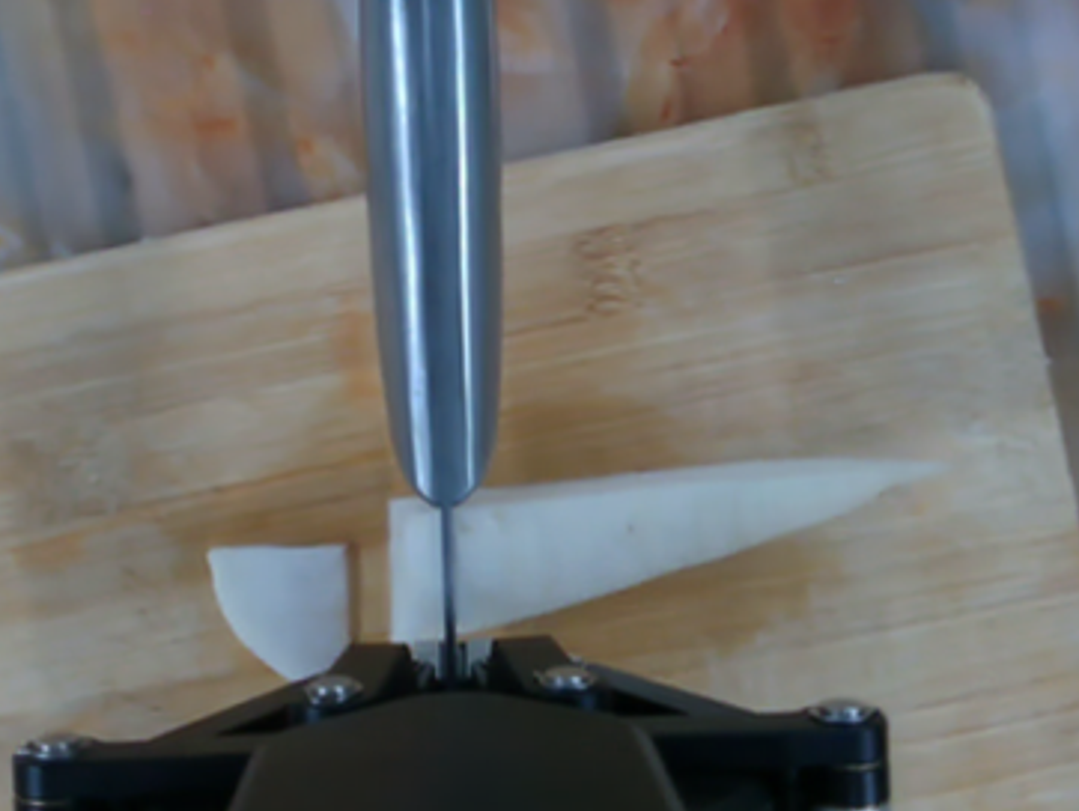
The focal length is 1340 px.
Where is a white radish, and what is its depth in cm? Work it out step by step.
Location: (281, 585)
Endpoints: (225, 612), (350, 612)
Apparent size = 350 - 225 = 125 px
Real size ≈ 2.8 cm
Depth = focal length * real size / apparent size = 1340 * 2.8 / 125 = 30.0 cm
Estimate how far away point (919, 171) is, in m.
0.31
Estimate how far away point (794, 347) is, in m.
0.31
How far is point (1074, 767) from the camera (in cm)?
31.0
